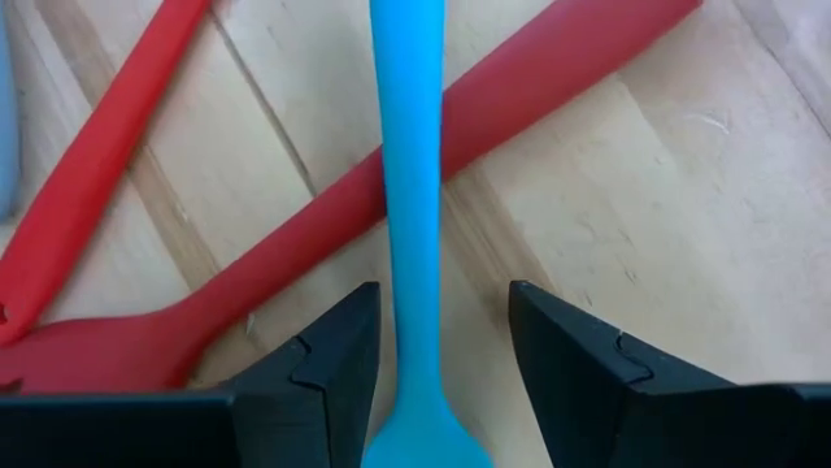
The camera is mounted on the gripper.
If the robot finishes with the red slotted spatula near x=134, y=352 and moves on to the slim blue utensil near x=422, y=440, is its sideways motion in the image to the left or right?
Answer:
right
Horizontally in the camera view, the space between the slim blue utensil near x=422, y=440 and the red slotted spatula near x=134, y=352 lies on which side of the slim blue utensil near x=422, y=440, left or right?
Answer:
left
